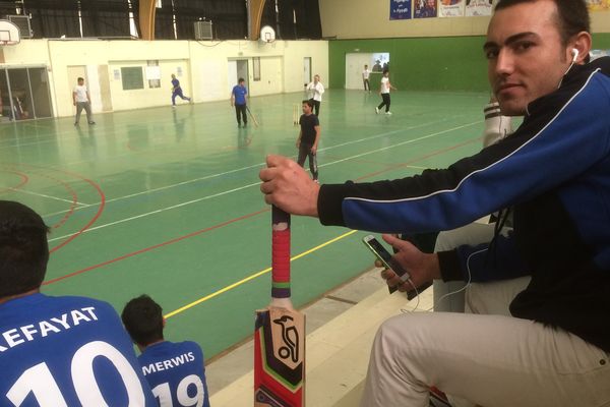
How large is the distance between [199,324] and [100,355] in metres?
3.61

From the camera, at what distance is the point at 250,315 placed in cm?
544

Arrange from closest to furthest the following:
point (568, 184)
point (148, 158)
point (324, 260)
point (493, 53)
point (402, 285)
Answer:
1. point (568, 184)
2. point (493, 53)
3. point (402, 285)
4. point (324, 260)
5. point (148, 158)

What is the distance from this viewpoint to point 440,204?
1.64 meters

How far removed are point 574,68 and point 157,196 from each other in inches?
355

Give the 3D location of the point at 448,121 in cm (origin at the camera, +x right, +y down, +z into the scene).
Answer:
(517, -294, 1950)

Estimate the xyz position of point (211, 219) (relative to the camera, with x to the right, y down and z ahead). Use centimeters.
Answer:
(-148, 25, 863)

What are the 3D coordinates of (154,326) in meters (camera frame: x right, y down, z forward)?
(-0.89, 0.73, 3.22)

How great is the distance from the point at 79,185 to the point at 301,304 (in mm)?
7178

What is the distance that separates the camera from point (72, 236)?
7.94 m

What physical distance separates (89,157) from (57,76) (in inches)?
442

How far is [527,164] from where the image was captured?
158 cm

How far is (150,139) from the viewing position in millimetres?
16531

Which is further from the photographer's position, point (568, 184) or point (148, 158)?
point (148, 158)

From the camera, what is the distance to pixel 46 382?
5.24 feet

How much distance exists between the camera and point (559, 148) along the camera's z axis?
1554 millimetres

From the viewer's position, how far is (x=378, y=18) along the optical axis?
33.5 m

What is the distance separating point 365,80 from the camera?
110 feet

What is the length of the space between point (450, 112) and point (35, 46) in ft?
56.3

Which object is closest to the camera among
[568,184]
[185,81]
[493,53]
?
[568,184]

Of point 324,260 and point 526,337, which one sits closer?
point 526,337

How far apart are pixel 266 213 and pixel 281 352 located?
7.10 m

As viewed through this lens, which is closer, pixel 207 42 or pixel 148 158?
pixel 148 158
